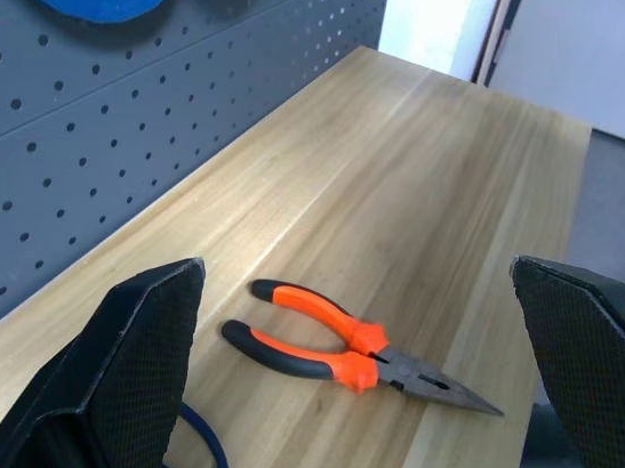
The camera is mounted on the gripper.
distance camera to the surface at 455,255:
34cm.
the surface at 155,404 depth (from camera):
7cm.
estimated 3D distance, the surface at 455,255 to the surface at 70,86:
28cm.
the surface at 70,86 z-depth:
25cm.
